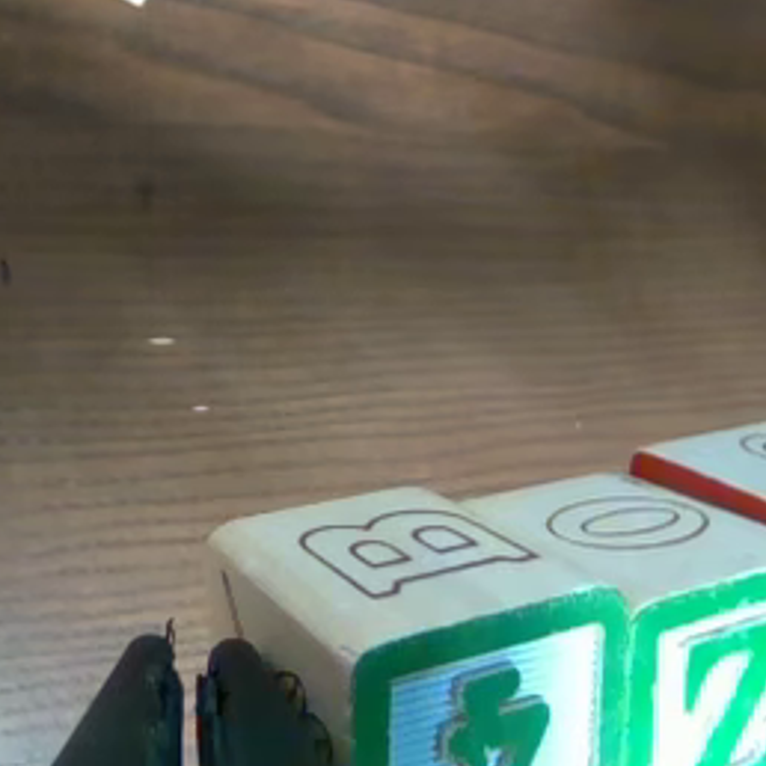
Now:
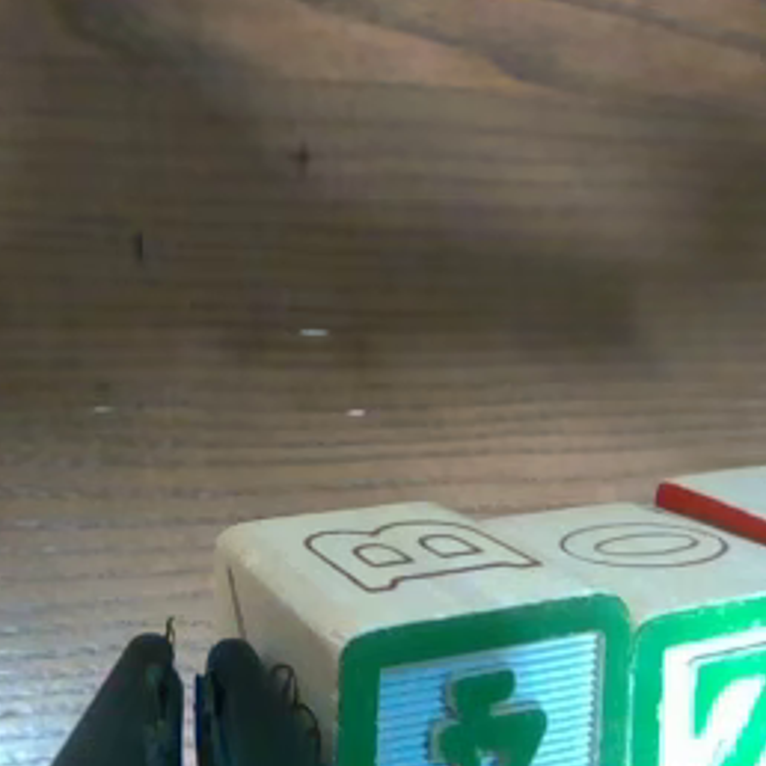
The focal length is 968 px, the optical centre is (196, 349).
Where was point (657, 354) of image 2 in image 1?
[464, 351]
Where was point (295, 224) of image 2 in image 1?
[143, 248]
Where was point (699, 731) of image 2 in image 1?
moved
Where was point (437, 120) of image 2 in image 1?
[266, 156]
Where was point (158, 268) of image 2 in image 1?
[23, 290]
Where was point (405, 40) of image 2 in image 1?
[235, 88]
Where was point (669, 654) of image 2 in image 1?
moved
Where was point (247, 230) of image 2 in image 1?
[101, 254]
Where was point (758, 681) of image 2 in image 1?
moved
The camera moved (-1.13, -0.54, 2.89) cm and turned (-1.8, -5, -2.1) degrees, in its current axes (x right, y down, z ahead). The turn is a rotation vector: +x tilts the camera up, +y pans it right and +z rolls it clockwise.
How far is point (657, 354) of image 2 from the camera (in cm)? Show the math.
Match in image 1: (464, 351)
Lens distortion: small
Without the rotation = (464, 351) rotated by (1.8, 5, 2.1) degrees = (558, 332)
Disparity in x = 558 − 657 = -99 px
Pixels from centre = 558 − 196 = 362 px
Depth = (focal length × move right − pixels from centre × move ahead) ÷ disparity = (968 × (-1.13) − 362 × 2.89) ÷ (-99) = (-1093.84 − 1046.18) ÷ (-99) = -2140.02 ÷ (-99) = 21.6 cm
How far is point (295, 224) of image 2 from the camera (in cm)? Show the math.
Match in image 1: (143, 248)
Lens distortion: small
Without the rotation = (143, 248) rotated by (1.8, 5, 2.1) degrees = (232, 217)
Disparity in x = 232 − 295 = -63 px
Pixels from centre = 232 − 196 = 36 px
Depth = (focal length × move right − pixels from centre × move ahead) ÷ disparity = (968 × (-1.13) − 36 × 2.89) ÷ (-63) = (-1093.84 − 104.04) ÷ (-63) = -1197.88 ÷ (-63) = 19.0 cm
